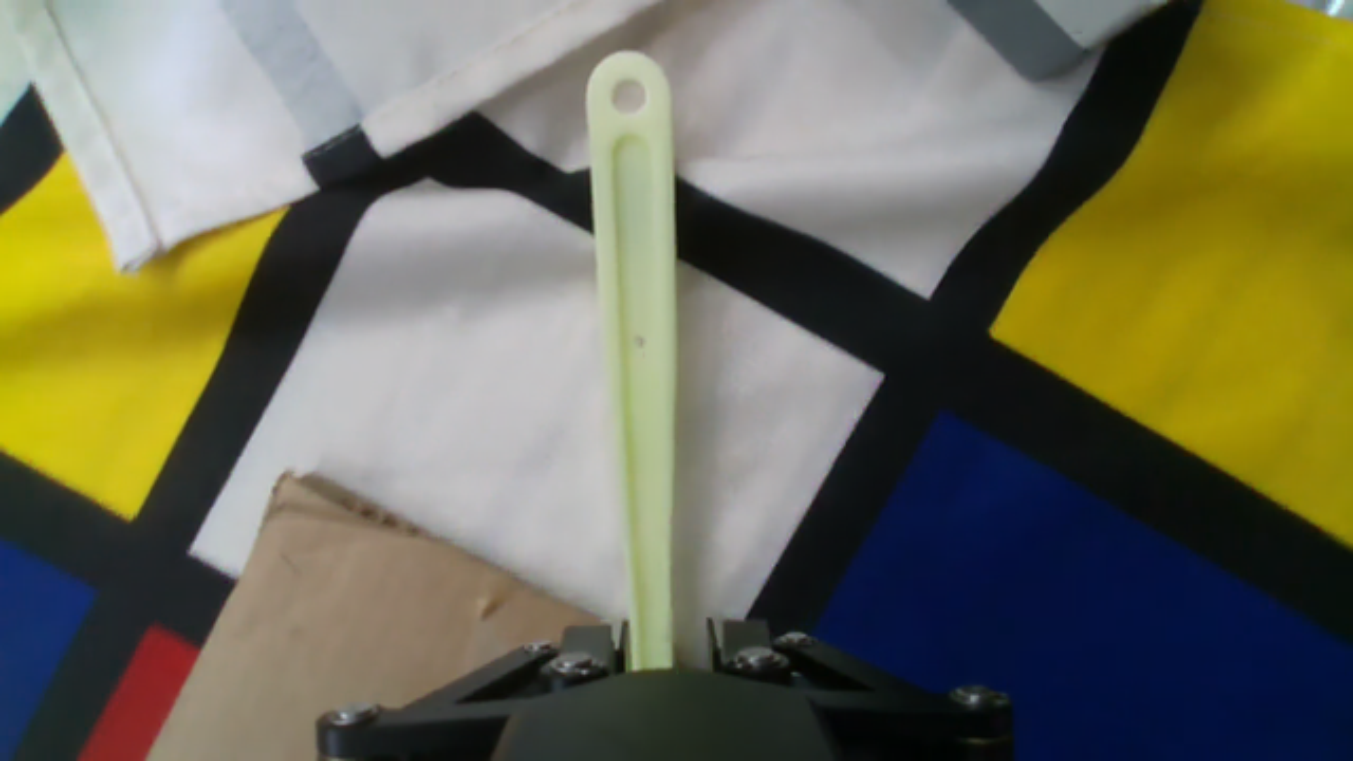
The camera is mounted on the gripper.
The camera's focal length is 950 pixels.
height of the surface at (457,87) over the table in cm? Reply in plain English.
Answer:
Its height is 1.7 centimetres.
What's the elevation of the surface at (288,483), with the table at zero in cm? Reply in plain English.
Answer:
Its height is 0.0 centimetres.
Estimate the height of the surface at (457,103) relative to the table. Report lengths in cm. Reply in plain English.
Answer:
It's 1.7 centimetres up.
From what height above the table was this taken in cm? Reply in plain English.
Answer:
The camera is at 28.5 centimetres.
